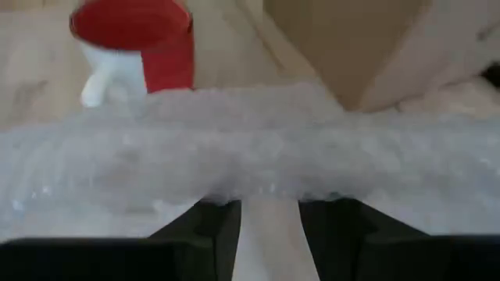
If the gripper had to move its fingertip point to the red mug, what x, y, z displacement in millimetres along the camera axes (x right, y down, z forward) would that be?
-109, -110, 105
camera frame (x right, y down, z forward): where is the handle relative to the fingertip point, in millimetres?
-116, -64, 71
